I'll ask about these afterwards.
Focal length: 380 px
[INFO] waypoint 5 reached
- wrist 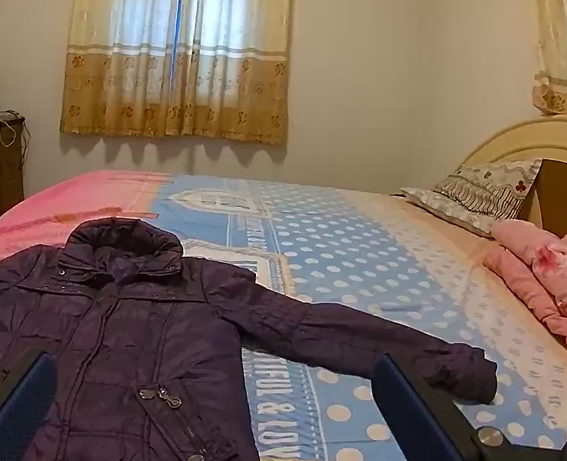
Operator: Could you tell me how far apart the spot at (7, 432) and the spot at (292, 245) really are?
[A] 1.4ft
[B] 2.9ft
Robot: B
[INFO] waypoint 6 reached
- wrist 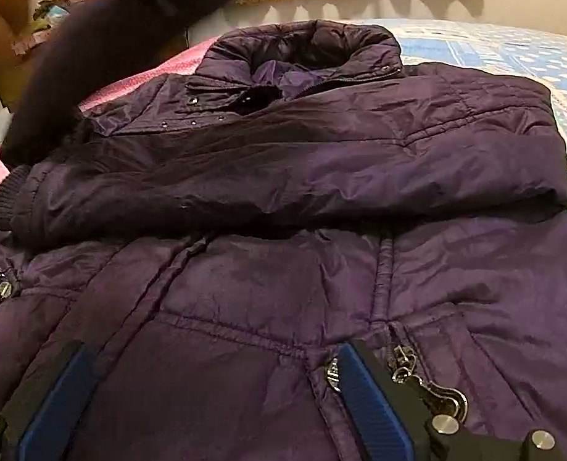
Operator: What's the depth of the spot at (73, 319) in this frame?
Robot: 0.5ft.
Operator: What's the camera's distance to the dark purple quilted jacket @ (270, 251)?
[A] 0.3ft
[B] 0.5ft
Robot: B
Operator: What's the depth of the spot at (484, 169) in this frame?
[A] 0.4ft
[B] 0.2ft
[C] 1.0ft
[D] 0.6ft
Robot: D
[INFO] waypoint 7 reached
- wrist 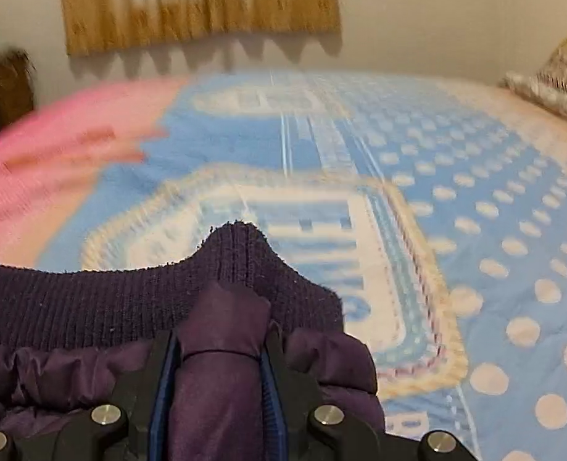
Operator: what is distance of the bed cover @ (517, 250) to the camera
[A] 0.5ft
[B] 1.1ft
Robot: B
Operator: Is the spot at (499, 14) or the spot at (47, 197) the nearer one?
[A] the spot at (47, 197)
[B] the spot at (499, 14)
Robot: A
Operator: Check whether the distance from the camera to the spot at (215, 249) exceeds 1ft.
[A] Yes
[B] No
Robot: B
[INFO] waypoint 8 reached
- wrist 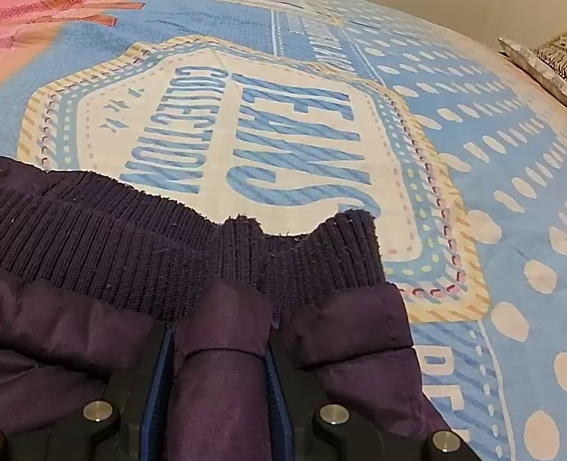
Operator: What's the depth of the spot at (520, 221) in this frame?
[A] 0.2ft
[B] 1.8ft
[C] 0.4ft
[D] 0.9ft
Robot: D
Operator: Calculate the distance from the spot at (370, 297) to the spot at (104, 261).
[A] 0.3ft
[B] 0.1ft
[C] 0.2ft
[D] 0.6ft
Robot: A
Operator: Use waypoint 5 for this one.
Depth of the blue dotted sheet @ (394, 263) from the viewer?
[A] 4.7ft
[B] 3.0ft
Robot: B
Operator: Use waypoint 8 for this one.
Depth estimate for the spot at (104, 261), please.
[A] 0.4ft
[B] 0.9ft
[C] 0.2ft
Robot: A
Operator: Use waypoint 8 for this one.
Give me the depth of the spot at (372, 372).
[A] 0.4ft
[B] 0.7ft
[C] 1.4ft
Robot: A
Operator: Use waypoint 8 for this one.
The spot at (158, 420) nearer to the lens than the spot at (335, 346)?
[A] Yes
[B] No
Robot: A
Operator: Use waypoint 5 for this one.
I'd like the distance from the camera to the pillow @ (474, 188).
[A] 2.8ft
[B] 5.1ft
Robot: B
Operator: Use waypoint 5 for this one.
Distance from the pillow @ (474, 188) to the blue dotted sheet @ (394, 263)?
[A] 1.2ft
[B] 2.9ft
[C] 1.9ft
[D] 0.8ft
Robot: B
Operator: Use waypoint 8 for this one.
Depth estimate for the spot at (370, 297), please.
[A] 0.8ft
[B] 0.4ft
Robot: B
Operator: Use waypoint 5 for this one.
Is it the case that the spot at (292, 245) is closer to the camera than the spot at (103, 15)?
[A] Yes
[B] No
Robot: A
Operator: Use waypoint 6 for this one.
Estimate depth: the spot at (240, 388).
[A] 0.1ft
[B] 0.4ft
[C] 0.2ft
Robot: B
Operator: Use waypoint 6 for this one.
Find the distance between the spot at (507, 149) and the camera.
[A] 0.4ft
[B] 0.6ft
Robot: B
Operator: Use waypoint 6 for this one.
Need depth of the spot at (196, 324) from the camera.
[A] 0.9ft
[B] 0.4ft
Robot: B
